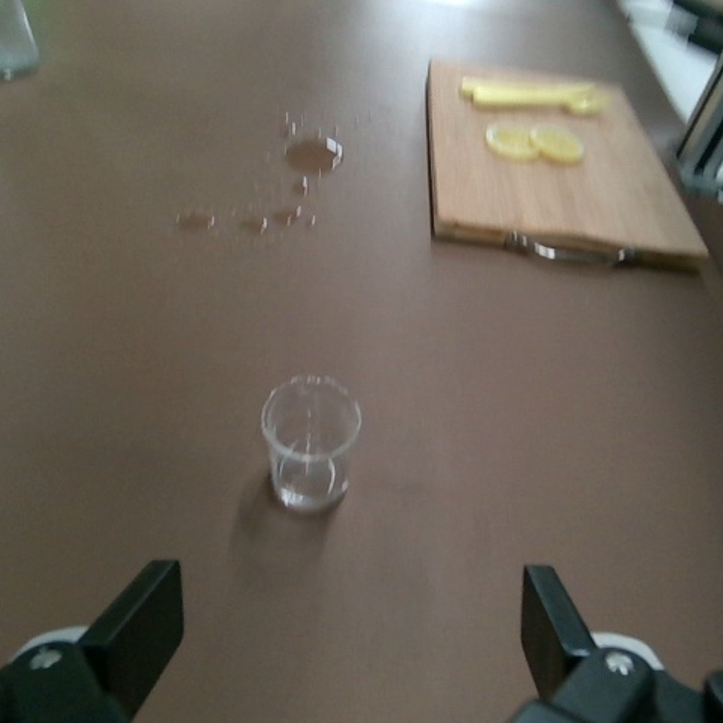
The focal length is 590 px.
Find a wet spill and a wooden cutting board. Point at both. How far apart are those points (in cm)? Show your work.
Wet spill: at (311, 154), depth ≈ 55.2 cm
Wooden cutting board: at (618, 202), depth ≈ 53.4 cm
Offset in the image plane ≈ 29.0 cm
Depth offset = 55.2 - 53.4 = 1.8 cm
Distance = √(offset in the image plane² + depth offset²) = √(29.0² + 1.8²) = 29.1 cm
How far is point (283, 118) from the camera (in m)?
0.591
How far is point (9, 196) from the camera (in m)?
0.457
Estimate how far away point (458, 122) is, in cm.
59.5
